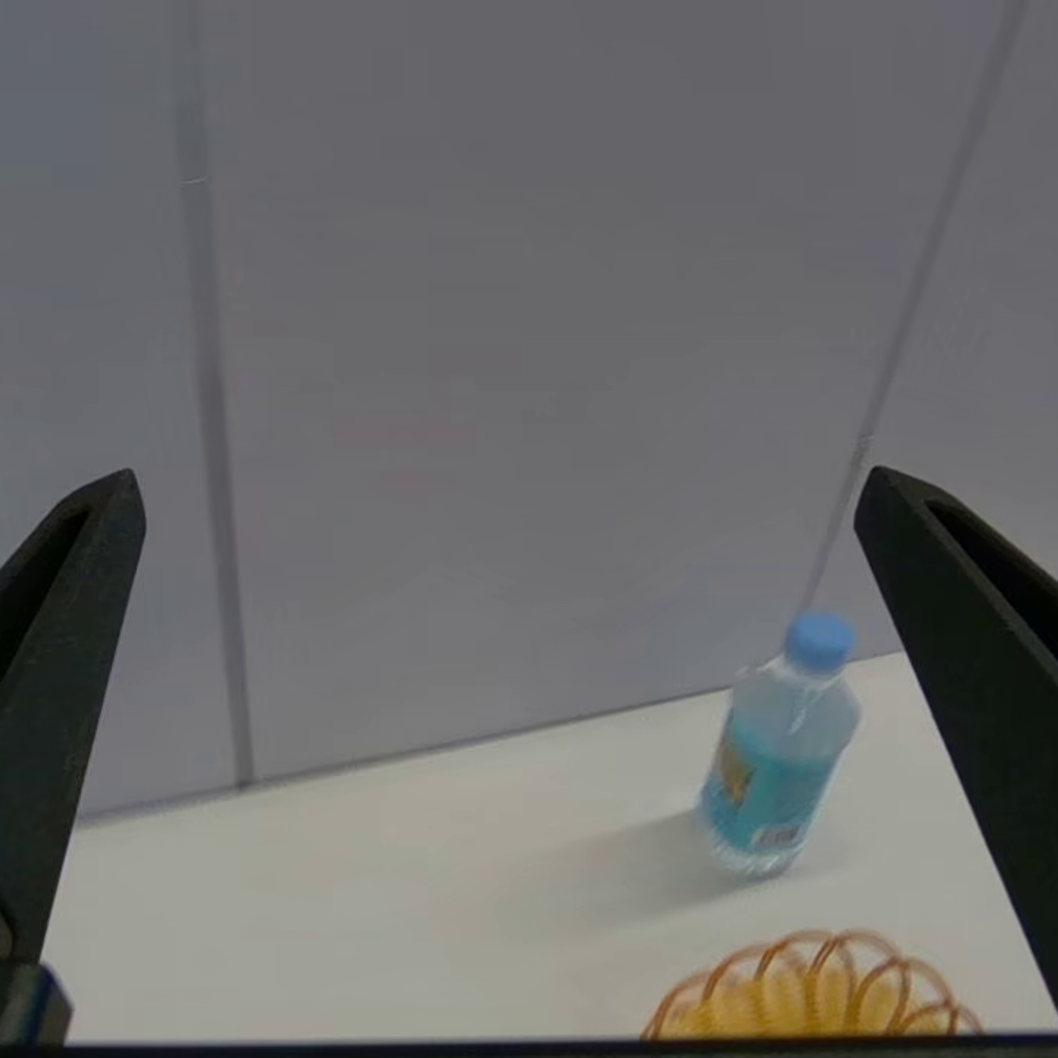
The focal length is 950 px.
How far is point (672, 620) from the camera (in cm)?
64.5
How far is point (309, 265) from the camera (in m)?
0.43
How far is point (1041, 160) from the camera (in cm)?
52.1
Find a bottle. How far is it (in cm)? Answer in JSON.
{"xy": [779, 764], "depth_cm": 51.1}
